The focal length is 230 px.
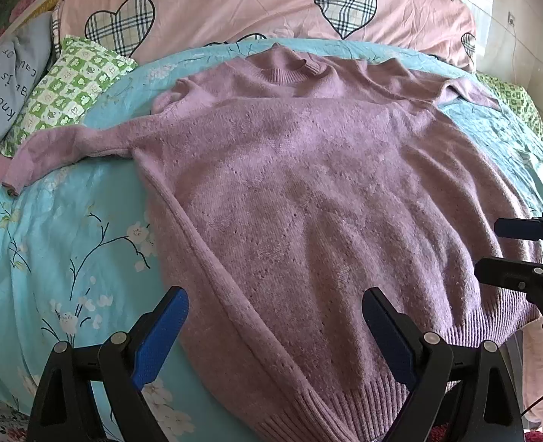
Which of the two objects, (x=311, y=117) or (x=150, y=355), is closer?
(x=150, y=355)

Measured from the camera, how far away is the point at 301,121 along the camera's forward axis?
277 mm

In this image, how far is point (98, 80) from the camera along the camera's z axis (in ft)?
1.264

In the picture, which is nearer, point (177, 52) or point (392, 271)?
point (392, 271)

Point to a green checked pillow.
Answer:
[70,85]

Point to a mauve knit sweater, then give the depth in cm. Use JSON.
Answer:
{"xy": [310, 204], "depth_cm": 21.7}

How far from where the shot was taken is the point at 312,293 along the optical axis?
0.171m

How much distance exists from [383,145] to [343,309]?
0.746 feet

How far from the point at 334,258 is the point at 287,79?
0.339 meters

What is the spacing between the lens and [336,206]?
0.213 metres

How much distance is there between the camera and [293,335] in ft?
0.506

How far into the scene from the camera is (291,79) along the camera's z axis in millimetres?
370

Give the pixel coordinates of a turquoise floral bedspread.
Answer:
(62, 242)

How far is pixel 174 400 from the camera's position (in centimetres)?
13.0

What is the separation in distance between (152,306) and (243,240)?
0.100 meters

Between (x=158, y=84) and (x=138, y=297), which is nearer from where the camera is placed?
(x=138, y=297)

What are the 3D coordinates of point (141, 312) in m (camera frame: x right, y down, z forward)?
(-0.111, 0.078, 0.169)

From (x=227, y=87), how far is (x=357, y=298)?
1.246 feet

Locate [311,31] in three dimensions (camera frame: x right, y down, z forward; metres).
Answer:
(0.109, -0.529, 0.493)

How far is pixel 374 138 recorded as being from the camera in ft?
0.937
